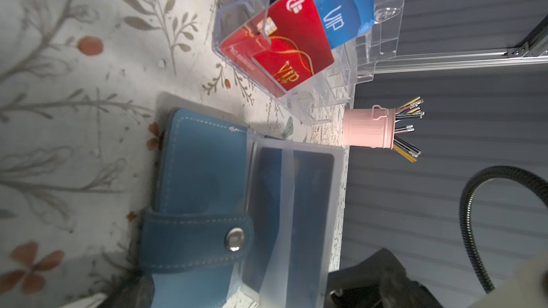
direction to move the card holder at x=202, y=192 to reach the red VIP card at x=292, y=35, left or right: right
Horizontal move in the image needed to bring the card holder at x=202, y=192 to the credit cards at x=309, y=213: right.
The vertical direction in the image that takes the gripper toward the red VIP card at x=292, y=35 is up.
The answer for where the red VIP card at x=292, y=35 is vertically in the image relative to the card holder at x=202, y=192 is up.
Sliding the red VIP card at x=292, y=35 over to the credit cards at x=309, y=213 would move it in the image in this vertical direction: down.
